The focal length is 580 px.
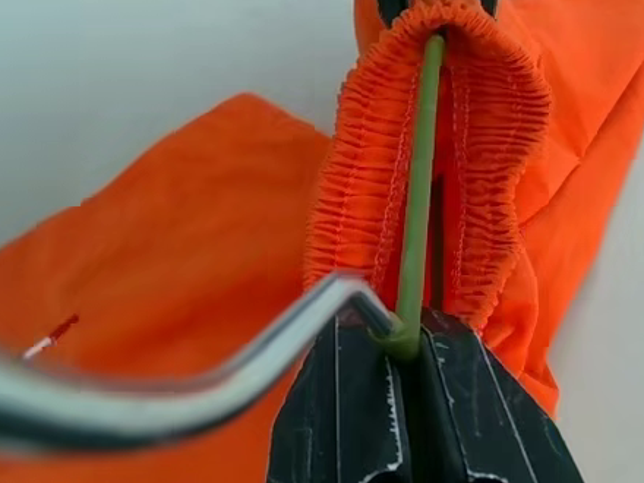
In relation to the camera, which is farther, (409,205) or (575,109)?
(575,109)

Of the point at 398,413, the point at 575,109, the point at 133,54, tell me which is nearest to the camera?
the point at 398,413

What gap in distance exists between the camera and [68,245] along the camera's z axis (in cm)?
25.7

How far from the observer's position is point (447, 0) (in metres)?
0.125

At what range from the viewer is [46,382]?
0.185 feet

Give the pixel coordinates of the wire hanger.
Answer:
(414, 204)

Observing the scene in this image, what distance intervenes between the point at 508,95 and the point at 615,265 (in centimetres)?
16.7

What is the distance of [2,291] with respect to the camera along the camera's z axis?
25.4 centimetres

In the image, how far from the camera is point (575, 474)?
58 millimetres

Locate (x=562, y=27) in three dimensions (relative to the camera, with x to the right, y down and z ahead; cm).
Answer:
(10.1, -9.0, 24.0)

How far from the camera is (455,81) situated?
0.129 m

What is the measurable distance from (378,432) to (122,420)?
0.029 meters

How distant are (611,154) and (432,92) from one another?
16.4 cm

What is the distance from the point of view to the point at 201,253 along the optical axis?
0.247m

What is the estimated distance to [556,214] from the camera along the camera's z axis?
0.793 feet

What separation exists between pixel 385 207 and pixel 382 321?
0.054 meters

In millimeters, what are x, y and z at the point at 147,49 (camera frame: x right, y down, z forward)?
(-94, -103, 321)

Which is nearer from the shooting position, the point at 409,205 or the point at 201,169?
the point at 409,205
